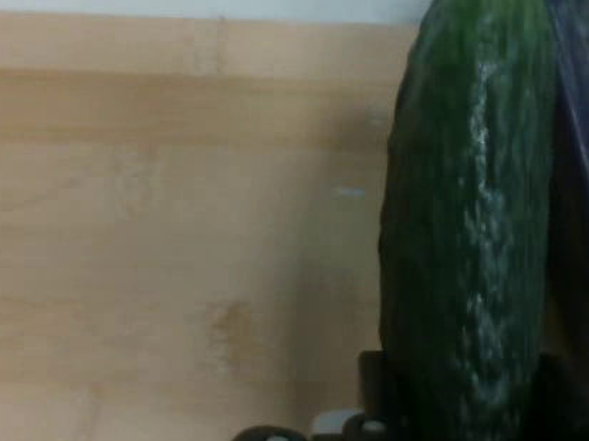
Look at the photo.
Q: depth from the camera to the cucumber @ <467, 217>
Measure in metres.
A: 0.157
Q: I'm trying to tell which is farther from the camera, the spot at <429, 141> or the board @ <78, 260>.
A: board @ <78, 260>
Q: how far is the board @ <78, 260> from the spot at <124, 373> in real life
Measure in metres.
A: 0.036
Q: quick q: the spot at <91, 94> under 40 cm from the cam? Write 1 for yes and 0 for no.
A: 1
